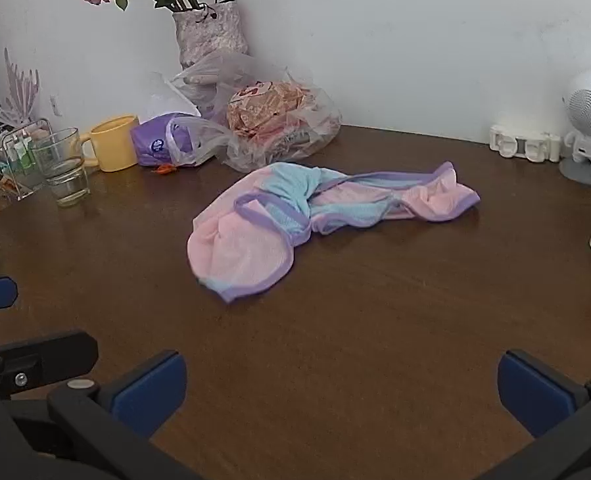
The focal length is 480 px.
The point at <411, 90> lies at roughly 72.7 cm from the camera.
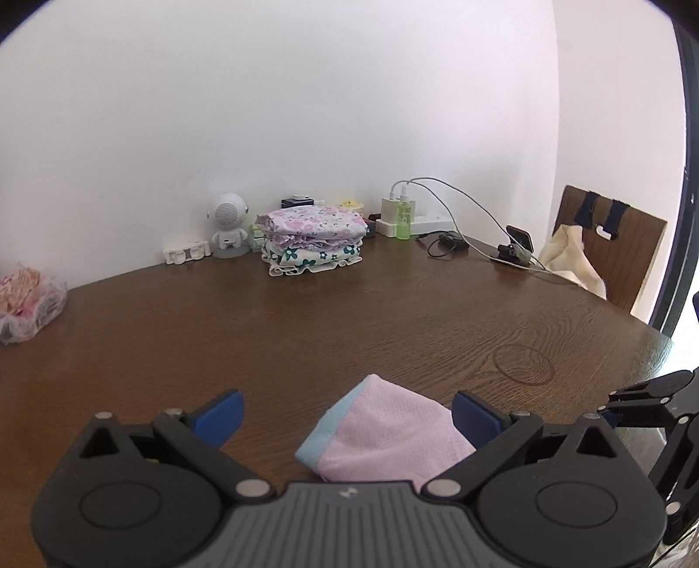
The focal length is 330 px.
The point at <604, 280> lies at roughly 76.8 cm from the camera.
